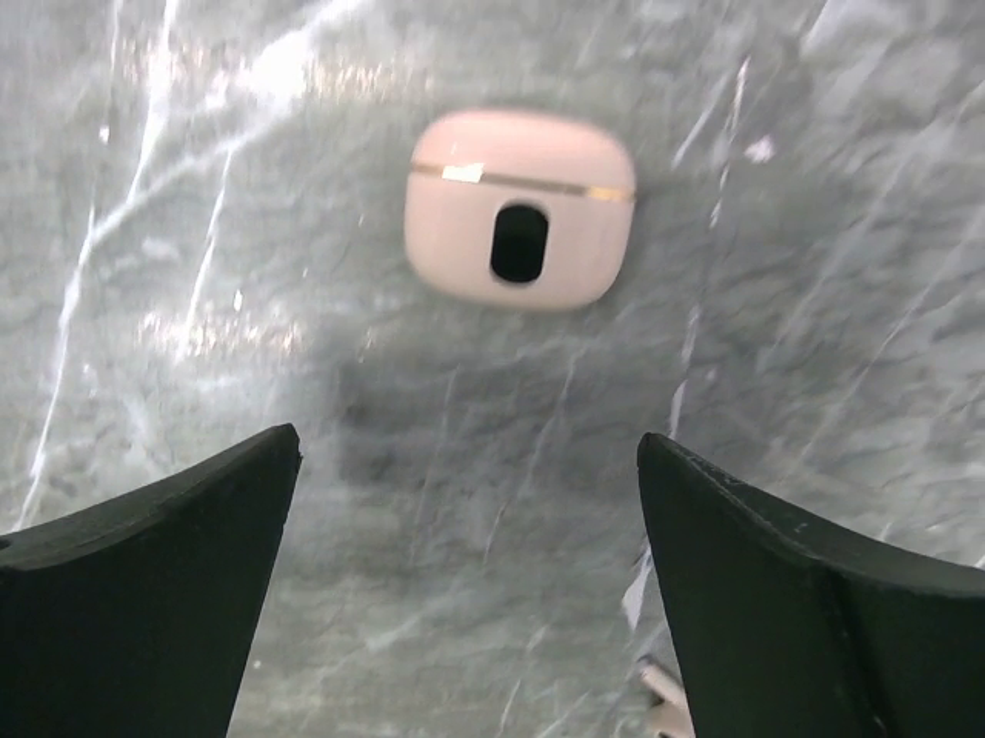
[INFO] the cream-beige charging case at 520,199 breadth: 5.2 cm.
